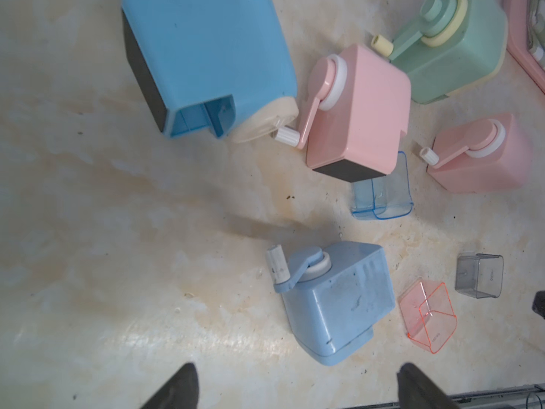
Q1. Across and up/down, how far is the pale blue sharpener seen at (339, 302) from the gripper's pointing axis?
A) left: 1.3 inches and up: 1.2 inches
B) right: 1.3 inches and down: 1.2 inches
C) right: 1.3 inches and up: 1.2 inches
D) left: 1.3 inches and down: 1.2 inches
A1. B)

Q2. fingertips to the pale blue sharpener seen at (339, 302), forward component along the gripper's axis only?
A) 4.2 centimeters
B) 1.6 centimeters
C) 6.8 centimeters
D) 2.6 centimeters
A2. C)

